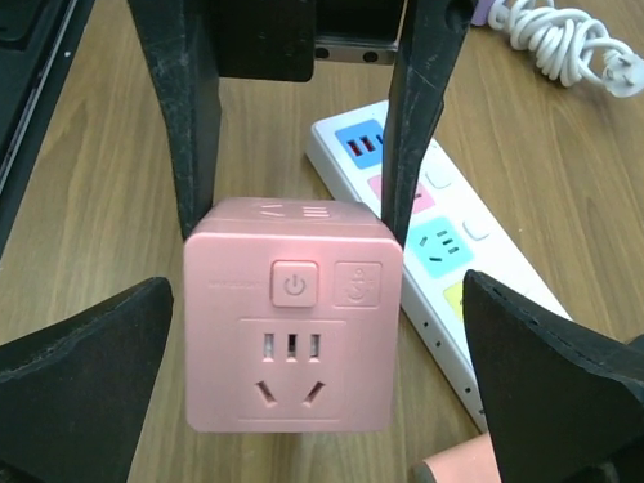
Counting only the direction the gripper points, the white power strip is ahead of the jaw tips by 0.112 meters.
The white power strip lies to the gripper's right.
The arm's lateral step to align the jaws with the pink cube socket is 0.004 meters to the left.
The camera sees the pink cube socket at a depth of 0.123 meters.
